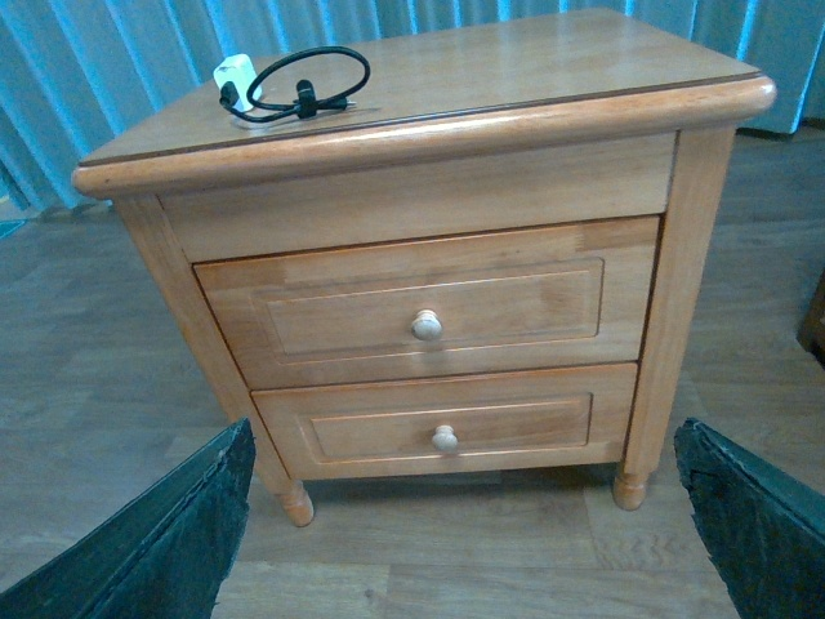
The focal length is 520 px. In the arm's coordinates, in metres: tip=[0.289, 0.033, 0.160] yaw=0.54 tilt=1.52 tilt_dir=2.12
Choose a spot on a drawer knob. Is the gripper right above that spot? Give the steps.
Drawer knob: pixel (428, 329)
Where the gripper would land: below the picture
Offset right in the picture ≈ -0.023 m
Offset up in the picture ≈ 0.286 m
Picture right, in the arm's axes = (cos(yaw), sin(yaw)) = (cos(0.54), sin(0.54)) = (0.858, 0.514)
Picture up, in the arm's axes = (-sin(yaw), cos(yaw)) = (-0.514, 0.858)
Move = offset right × picture right + offset up × picture up = -0.023 × (0.858, 0.514) + 0.286 × (-0.514, 0.858) = (-0.167, 0.234) m
Goal = tip + move = (0.289, 0.033) + (-0.167, 0.234) = (0.122, 0.267) m
Length of the move = √((-0.167)² + 0.234²) = 0.287 m
Lined up (within 0.02 m)? 0.287 ≥ 0.02, so no
